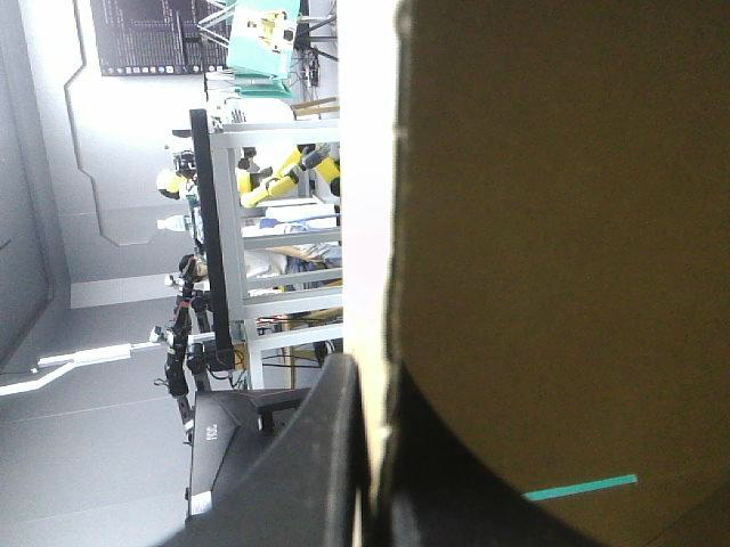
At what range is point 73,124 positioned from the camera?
4.822 m

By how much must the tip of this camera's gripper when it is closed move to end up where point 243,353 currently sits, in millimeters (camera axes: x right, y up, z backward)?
(-434, -371, -1972)

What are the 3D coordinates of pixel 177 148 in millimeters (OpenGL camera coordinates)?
(-909, 482, -2813)

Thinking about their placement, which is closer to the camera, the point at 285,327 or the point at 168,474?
the point at 285,327

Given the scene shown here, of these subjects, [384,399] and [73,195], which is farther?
[73,195]

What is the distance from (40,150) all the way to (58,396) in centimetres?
207.2

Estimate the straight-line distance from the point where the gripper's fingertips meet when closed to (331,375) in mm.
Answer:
20

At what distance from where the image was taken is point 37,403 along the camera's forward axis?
13.675 feet

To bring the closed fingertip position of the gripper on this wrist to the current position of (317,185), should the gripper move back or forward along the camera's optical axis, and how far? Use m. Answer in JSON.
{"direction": "forward", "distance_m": 3.478}

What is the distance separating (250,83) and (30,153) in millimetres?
2813

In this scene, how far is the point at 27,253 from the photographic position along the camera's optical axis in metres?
4.881

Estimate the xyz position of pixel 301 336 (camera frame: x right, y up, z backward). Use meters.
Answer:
(-0.220, -0.343, -2.114)

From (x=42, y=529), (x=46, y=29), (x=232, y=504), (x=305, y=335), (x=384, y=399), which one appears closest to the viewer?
(x=232, y=504)

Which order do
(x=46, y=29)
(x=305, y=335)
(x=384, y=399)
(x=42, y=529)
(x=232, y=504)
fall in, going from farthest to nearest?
(x=46, y=29)
(x=42, y=529)
(x=305, y=335)
(x=384, y=399)
(x=232, y=504)

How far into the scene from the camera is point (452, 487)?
70 mm

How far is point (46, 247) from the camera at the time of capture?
5139 millimetres

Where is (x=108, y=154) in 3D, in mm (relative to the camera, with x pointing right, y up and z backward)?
(-2201, 799, -4976)

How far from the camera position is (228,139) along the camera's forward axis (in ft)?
5.392

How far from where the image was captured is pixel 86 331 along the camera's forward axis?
16.101 feet

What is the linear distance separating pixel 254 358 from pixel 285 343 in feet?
0.403

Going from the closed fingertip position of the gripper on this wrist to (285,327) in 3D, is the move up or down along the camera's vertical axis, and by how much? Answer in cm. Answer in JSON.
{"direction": "down", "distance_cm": 29.5}

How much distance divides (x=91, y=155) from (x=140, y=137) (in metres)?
0.442

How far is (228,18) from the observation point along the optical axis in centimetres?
291.4

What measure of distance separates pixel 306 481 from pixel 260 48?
2.931 m

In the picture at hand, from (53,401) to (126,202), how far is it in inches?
71.93

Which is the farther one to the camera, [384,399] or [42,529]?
[42,529]

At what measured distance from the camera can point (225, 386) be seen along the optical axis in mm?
2177
